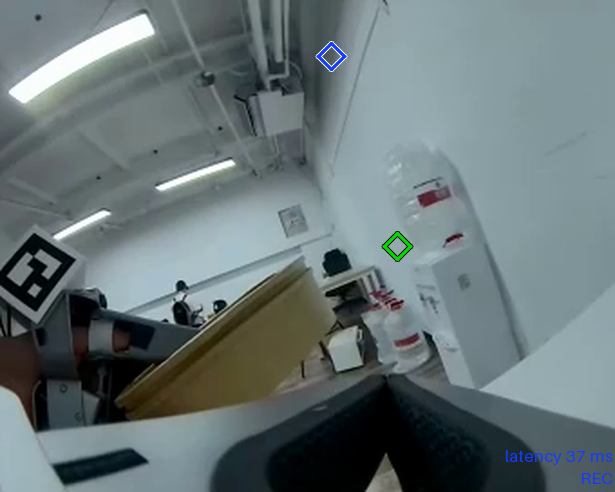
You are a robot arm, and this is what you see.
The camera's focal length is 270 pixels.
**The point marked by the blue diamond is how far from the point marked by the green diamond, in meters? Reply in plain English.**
About 1.85 metres apart.

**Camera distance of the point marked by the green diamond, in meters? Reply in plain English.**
2.28 metres or so.

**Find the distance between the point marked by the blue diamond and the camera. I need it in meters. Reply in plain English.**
Maybe 2.20 metres.

